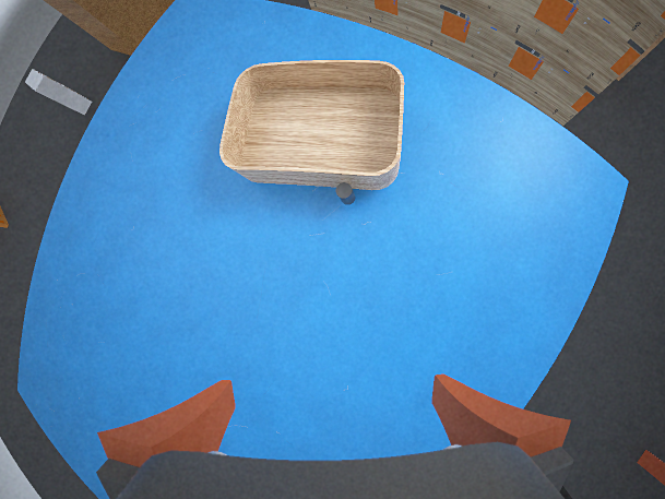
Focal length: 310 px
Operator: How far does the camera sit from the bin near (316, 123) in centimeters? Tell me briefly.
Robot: It's 32.0 centimetres away.
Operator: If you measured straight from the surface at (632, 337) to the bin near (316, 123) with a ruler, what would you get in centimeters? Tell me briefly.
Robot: Around 174.0 centimetres, point to point.
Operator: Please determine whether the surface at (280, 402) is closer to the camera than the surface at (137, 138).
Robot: yes
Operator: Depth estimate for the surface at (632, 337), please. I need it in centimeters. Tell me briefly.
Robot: 99.5 centimetres from the camera.
